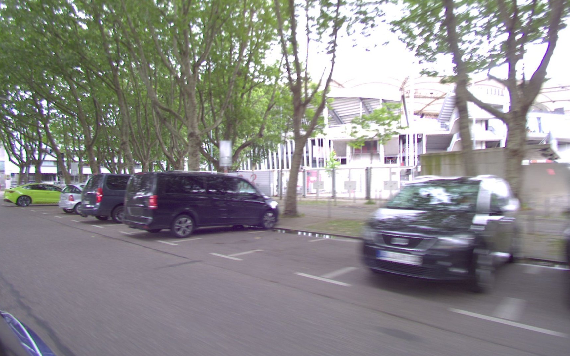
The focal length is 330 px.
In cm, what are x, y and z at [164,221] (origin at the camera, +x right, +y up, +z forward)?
(-324, -114, 892)

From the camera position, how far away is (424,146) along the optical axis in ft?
251

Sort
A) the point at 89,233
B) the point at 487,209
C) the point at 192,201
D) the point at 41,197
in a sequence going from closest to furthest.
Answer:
the point at 487,209
the point at 192,201
the point at 89,233
the point at 41,197

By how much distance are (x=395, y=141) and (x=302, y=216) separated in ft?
203

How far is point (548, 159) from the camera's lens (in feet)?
78.0

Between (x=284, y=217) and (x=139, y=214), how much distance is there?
623cm

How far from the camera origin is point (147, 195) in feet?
28.9

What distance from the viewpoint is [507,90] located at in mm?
14274

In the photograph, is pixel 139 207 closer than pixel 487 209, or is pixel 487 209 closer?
pixel 487 209

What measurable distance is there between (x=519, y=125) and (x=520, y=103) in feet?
3.13

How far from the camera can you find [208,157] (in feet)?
95.4

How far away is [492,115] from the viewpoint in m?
67.0

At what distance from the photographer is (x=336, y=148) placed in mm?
75920

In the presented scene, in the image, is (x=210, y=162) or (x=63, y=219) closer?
(x=63, y=219)

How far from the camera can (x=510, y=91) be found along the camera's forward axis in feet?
46.5

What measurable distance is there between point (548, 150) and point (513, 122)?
8.65 meters

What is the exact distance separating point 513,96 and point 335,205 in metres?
10.4

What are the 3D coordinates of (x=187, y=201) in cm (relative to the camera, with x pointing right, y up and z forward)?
(-280, -66, 959)

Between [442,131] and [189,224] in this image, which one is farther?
[442,131]

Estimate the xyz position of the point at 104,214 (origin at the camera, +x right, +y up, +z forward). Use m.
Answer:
(-6.78, -1.34, 12.55)

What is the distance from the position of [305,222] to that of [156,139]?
102 ft

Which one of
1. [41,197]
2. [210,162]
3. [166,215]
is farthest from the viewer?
[210,162]

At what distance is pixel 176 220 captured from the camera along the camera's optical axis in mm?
9201
